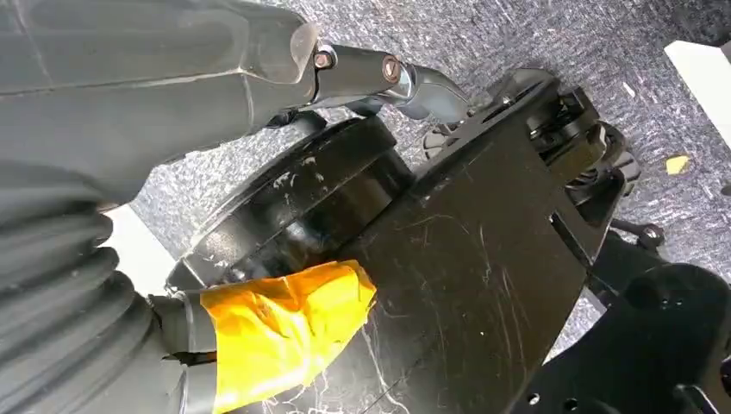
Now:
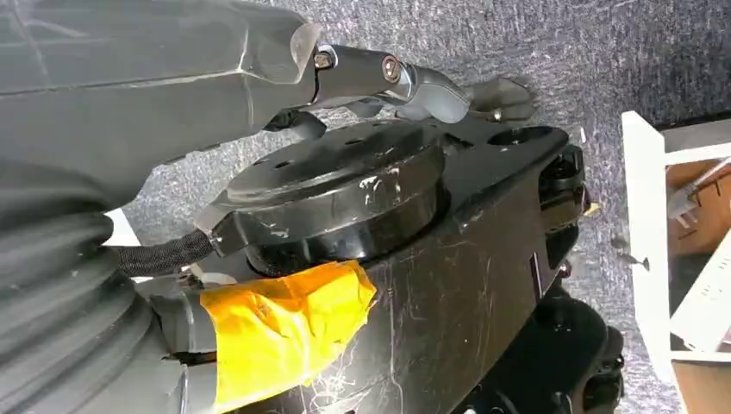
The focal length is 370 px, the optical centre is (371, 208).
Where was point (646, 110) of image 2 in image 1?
[693, 33]
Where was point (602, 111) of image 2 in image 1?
[640, 56]
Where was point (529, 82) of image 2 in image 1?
[544, 62]
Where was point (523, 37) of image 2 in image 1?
[518, 23]
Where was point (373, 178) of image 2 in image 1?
[287, 175]
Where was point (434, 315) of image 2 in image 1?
[418, 308]
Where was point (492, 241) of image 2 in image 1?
[477, 208]
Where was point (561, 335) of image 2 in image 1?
[671, 311]
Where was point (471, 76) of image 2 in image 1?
[482, 81]
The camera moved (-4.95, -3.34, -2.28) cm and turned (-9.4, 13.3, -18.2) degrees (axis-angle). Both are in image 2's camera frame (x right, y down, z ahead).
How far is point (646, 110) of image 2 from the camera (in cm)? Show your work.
Match in image 1: (693, 33)
Lens distortion: small
Corrected for the turn = (693, 33) rotated by (9.4, -13.3, 18.2) degrees = (622, 80)
Shift in y = 80 - 110 = -30 px
Pixels from centre = 80 - 208 = -128 px
Depth = (focal length × move down - pixels from centre × move ahead) / shift = (370 × (-3.34) - (-128) × (-2.28)) / (-30) = (-1235.8 - 291.84) / (-30) = -1527.64 / (-30) = 50.9 cm
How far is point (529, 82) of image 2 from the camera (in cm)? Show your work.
Match in image 1: (544, 62)
Lens distortion: small
Corrected for the turn = (544, 62) rotated by (9.4, -13.3, 18.2) degrees = (501, 53)
Shift in y = 53 - 82 = -29 px
Pixels from centre = 53 - 208 = -155 px
Depth = (focal length × move down - pixels from centre × move ahead) / shift = (370 × (-3.34) - (-155) × (-2.28)) / (-29) = (-1235.8 - 353.4) / (-29) = -1589.2 / (-29) = 54.8 cm
